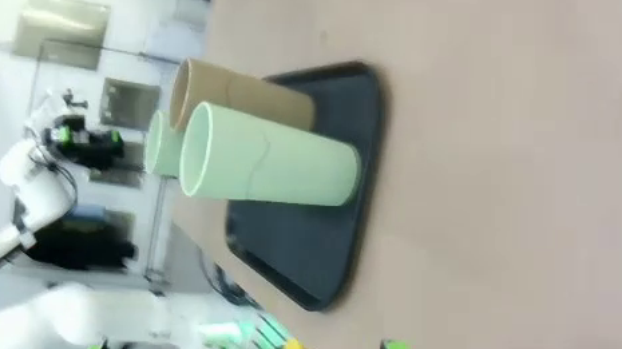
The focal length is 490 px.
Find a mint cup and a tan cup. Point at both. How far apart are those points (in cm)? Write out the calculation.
Mint cup: at (238, 155), depth ≈ 40.7 cm
Tan cup: at (199, 82), depth ≈ 49.6 cm
Difference across the image ≈ 10.0 cm
Depth difference = 49.6 - 40.7 = 8.9 cm
Total distance = sqrt(difference across the image^2 + depth difference^2) = sqrt(10.0^2 + 8.9^2) = 13.4 cm
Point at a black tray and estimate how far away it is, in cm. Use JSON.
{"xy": [301, 246], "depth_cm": 55.0}
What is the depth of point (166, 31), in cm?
390.3
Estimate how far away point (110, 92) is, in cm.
402.5
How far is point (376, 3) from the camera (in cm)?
46.2
